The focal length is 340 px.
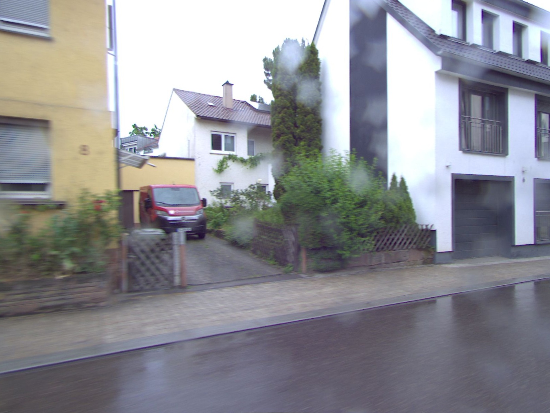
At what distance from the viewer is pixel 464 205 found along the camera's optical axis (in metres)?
10.9

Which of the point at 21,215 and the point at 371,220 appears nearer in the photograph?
the point at 21,215

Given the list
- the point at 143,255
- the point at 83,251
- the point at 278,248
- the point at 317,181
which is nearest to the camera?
the point at 83,251

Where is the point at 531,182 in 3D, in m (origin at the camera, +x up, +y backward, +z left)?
(0.79, -11.73, -9.00)

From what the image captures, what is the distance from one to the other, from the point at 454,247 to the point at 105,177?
1002 centimetres

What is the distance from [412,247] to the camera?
9.47 m

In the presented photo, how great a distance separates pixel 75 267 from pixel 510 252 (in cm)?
1257

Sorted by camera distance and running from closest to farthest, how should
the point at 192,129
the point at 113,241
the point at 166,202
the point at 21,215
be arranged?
1. the point at 21,215
2. the point at 113,241
3. the point at 166,202
4. the point at 192,129

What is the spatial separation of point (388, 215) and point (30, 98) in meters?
8.02

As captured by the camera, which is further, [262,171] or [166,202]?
[262,171]

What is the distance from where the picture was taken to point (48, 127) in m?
5.70

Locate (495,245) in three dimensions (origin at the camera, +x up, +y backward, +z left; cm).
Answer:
(-131, -1165, -765)

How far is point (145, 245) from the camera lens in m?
6.40

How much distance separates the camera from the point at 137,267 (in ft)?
20.7

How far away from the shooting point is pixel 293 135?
15.5m

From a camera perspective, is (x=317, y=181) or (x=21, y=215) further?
(x=317, y=181)

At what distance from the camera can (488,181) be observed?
1148 centimetres

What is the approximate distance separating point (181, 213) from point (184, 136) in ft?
34.7

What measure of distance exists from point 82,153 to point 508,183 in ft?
40.7

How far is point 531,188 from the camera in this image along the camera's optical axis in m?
11.8

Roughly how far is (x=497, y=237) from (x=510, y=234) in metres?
0.39

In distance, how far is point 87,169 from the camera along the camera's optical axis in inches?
233

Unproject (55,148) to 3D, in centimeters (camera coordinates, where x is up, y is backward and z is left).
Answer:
(93, -571, 366)
